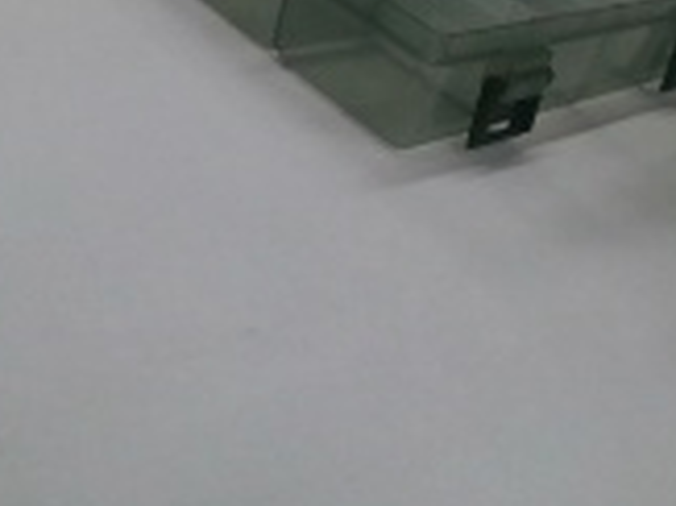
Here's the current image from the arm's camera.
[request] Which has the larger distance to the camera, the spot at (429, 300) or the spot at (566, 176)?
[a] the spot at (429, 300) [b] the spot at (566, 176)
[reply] b
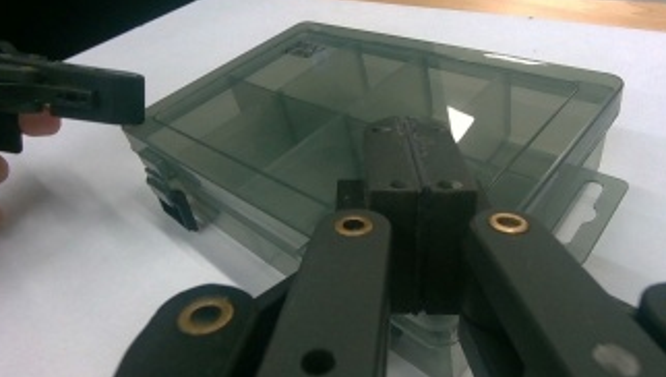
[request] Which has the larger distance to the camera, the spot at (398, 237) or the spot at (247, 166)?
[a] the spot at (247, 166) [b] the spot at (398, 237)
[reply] a
